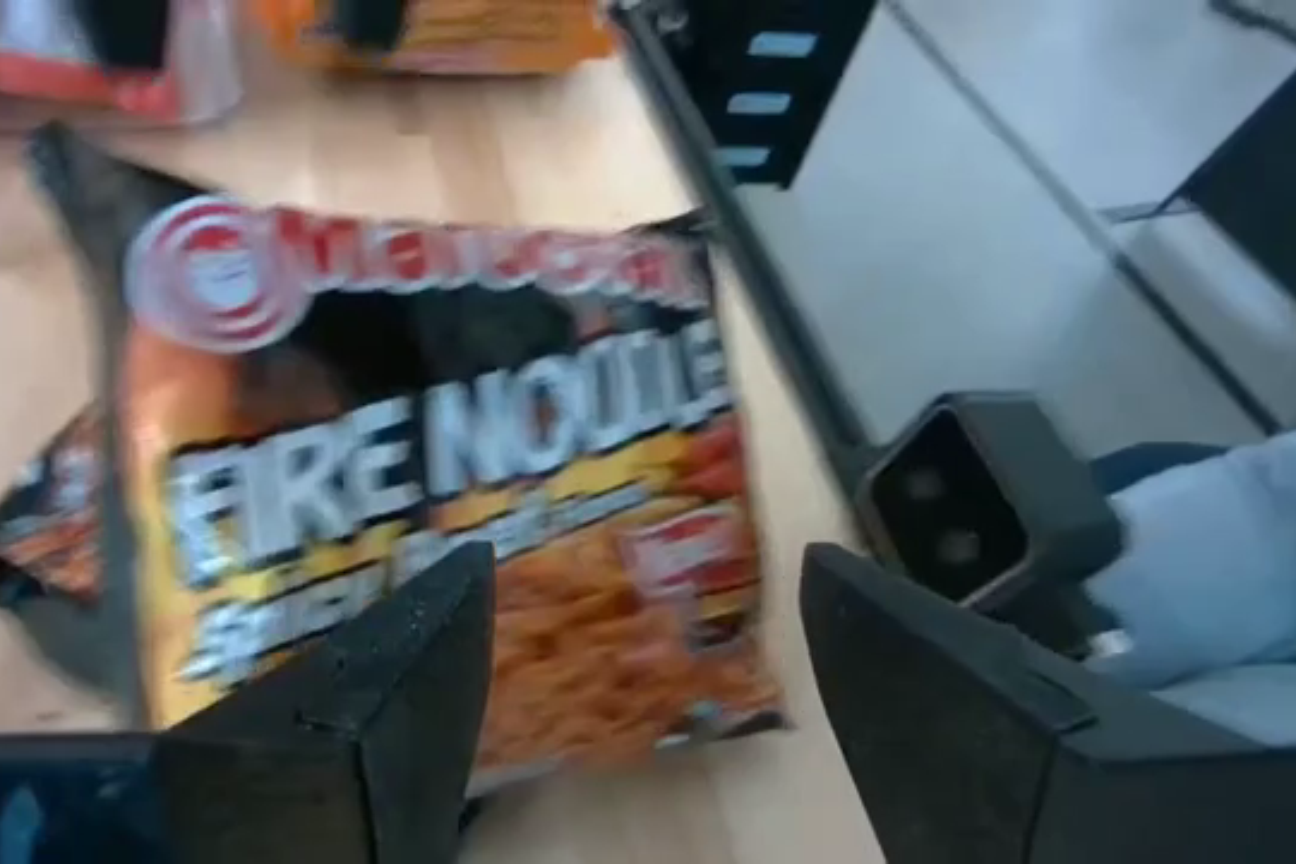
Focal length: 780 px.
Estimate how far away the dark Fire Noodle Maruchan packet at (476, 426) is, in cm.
12.6
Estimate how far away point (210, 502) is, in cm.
10.7
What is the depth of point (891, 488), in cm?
19.6
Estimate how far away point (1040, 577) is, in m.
0.162
